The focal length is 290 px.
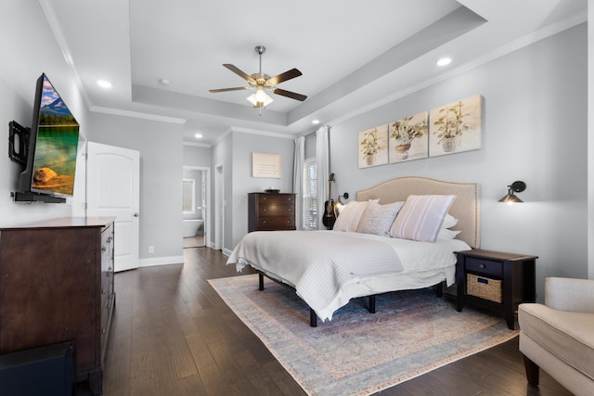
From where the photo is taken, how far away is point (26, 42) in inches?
76.3

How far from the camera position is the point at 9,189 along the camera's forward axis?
5.70 ft

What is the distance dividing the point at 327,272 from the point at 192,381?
1166 mm

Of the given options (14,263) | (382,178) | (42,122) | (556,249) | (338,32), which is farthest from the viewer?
(382,178)

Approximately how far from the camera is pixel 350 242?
2.81 meters

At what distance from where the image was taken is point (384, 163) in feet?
14.0

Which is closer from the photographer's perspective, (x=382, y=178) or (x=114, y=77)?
(x=114, y=77)

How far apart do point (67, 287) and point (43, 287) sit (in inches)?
4.0

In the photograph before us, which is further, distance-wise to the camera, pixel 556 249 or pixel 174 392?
pixel 556 249

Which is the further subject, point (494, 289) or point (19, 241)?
point (494, 289)

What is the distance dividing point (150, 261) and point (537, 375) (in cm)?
521

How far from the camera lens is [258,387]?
65.7 inches

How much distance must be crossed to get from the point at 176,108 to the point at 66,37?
213 centimetres

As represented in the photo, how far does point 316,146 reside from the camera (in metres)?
5.70

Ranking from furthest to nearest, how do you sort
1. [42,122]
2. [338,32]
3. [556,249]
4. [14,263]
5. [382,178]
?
[382,178], [338,32], [556,249], [42,122], [14,263]

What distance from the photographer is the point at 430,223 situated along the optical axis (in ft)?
9.98

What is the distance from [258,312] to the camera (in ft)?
9.30

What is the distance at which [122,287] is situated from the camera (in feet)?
12.1

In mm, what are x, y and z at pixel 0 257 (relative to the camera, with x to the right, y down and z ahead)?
(-1460, 292, 1428)

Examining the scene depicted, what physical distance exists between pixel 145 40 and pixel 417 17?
2928mm

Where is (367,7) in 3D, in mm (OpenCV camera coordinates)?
(668, -1813, 2764)

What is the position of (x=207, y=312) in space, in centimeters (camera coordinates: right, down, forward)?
(-87, 112, 281)

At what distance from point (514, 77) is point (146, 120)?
5259mm
